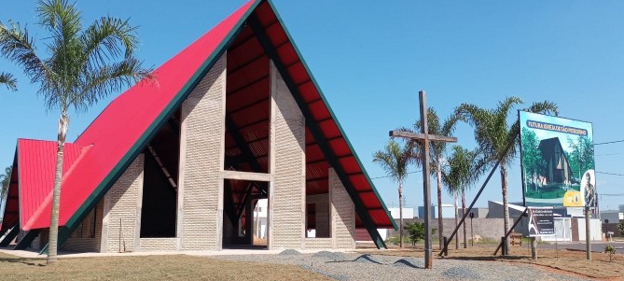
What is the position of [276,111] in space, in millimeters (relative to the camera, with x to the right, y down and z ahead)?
(-1972, -1600, 29048)

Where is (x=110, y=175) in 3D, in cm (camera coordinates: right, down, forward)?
(-862, 151, 2212)

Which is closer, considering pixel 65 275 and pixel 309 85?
pixel 65 275

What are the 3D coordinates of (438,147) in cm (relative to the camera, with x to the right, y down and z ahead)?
(860, 45, 3611)

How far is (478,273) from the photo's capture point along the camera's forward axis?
54.4 ft

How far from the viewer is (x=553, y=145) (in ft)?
80.5

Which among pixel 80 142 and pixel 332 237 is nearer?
pixel 332 237

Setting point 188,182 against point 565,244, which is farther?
point 565,244

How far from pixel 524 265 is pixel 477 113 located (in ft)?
35.3

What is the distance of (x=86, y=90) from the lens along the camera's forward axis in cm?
1813

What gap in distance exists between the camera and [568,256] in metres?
27.0

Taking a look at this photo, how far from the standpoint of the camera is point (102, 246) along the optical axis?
76.8ft

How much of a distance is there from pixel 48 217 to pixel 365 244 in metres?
23.9

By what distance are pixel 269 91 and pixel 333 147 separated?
4902mm

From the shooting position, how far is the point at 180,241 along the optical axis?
83.0 ft

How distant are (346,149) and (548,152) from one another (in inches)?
396

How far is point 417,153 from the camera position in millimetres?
38533

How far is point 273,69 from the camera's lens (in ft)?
95.7

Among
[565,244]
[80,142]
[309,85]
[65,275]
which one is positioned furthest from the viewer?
[565,244]

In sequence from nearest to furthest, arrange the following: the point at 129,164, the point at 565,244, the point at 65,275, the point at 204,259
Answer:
the point at 65,275, the point at 204,259, the point at 129,164, the point at 565,244

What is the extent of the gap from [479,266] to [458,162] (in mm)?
19715

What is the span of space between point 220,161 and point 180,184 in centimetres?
240

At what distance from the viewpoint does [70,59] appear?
1767 cm
